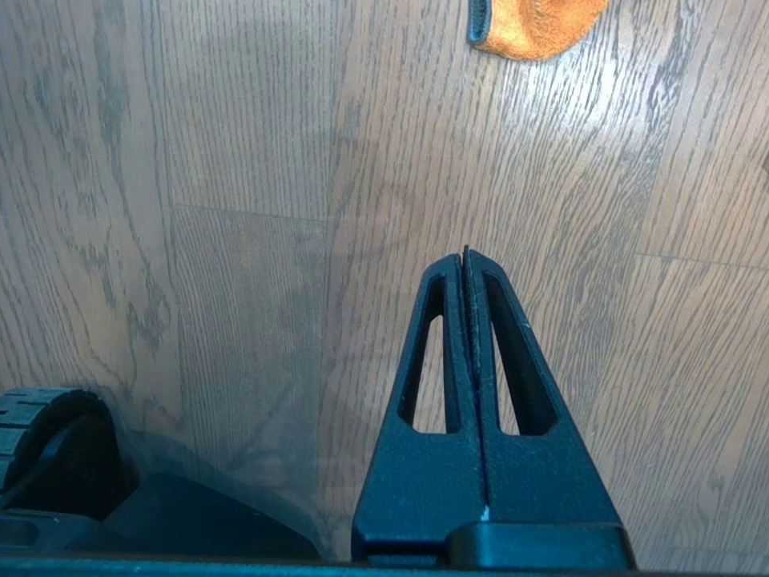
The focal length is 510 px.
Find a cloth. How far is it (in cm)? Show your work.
Location: (535, 28)
Edges: (468, 30), (589, 30)
Apparent size = 589 - 468 = 121 px
Physical size ≈ 8.4 cm
Distance = focal length × physical size / apparent size = 510 × 8.4 / 121 = 35.4 cm
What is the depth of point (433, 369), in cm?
46.8
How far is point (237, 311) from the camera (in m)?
0.453
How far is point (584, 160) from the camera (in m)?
0.402
